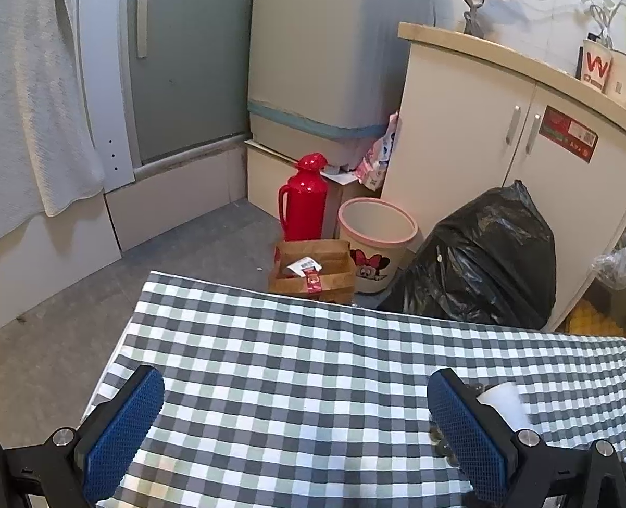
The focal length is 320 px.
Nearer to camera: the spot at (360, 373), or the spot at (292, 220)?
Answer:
spot at (360, 373)
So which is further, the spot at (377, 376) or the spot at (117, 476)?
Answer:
spot at (377, 376)
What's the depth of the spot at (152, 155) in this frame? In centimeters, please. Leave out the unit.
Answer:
97.4
